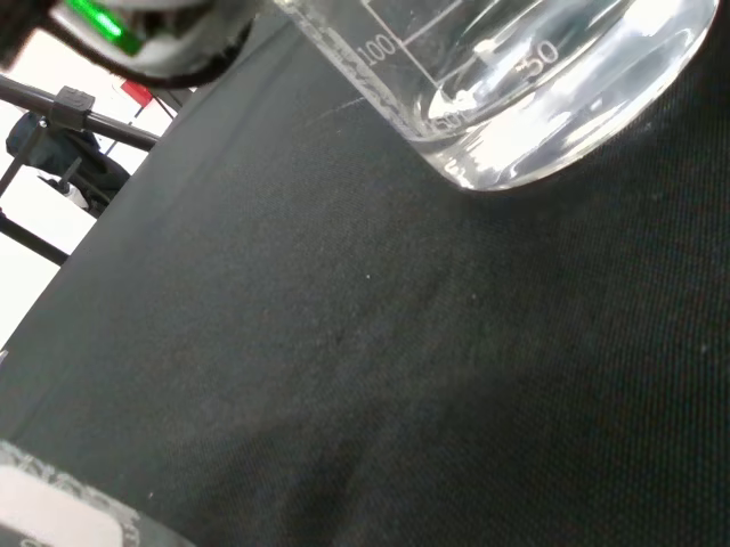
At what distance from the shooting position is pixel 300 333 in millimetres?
162

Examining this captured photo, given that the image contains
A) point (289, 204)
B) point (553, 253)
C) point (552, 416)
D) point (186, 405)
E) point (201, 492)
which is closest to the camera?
point (552, 416)

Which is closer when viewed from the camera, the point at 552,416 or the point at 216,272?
the point at 552,416

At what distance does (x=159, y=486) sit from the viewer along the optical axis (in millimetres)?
165

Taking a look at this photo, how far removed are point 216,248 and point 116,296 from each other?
0.100 m

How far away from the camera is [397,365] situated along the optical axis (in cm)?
12.4

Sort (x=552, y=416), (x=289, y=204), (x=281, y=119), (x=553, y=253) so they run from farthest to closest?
(x=281, y=119)
(x=289, y=204)
(x=553, y=253)
(x=552, y=416)

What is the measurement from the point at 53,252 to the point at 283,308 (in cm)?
89.8

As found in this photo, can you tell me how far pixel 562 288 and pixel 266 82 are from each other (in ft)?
1.127

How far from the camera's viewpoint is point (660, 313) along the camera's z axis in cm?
8.9

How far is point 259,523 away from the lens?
0.124 metres

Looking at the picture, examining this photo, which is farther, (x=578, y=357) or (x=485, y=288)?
(x=485, y=288)

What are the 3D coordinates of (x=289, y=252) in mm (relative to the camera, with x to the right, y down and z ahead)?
(-23, -6, 201)

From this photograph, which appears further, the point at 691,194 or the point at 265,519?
the point at 265,519

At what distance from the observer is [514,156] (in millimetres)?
125

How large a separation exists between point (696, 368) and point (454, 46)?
0.217ft

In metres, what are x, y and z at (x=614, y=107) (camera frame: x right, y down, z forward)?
(0.041, -0.028, 0.118)

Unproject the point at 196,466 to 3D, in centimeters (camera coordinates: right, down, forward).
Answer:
(-3.8, 4.3, 15.7)

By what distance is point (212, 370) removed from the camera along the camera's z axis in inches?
7.32

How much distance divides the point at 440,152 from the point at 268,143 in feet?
0.623

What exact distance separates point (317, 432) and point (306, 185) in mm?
118

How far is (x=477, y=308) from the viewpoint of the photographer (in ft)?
0.385

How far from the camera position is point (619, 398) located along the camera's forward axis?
85 mm
